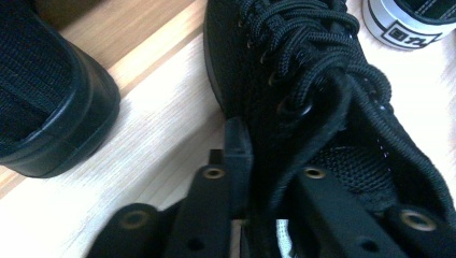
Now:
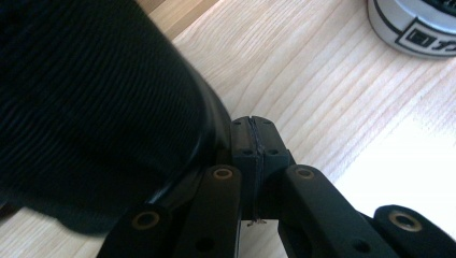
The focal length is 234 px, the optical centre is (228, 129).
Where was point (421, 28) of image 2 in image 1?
[399, 27]
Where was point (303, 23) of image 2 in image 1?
hidden
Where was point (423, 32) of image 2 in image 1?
[400, 30]
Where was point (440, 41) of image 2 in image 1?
[410, 37]
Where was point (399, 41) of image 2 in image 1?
[384, 35]
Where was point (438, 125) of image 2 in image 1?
[405, 94]
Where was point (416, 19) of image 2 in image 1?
[397, 21]
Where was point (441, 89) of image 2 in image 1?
[408, 71]
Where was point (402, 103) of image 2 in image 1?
hidden
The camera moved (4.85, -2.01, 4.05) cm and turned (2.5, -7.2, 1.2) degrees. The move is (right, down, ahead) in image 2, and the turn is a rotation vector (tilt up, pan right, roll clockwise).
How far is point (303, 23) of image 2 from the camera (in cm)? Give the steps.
In image 1: hidden, so can't triangulate
Depth ≈ 14.8 cm
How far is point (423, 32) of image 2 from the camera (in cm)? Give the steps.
In image 1: (400, 30)
Lens distortion: small
Corrected for the turn = (400, 30) rotated by (-2.5, 7.2, -1.2) degrees = (444, 28)
Parallax in x = 444 - 423 = 21 px
Pixels from centre = 444 - 228 = 216 px
Depth = (focal length * move right - pixels from centre * move ahead) / parallax = (234 * 4.85 - 216 * 4.05) / 21 = (1134.9 - 874.8) / 21 = 260.1 / 21 = 12.4 cm
